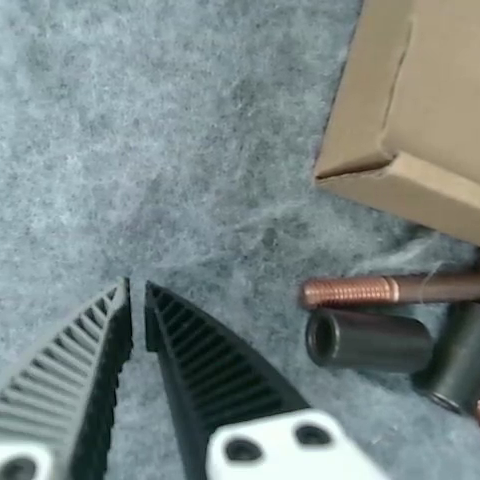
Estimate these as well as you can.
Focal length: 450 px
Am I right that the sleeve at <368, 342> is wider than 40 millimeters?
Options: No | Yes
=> No
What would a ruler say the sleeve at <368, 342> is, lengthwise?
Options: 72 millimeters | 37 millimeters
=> 37 millimeters
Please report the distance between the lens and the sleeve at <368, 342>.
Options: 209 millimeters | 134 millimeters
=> 134 millimeters
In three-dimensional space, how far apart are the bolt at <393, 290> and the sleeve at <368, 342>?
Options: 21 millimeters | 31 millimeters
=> 21 millimeters
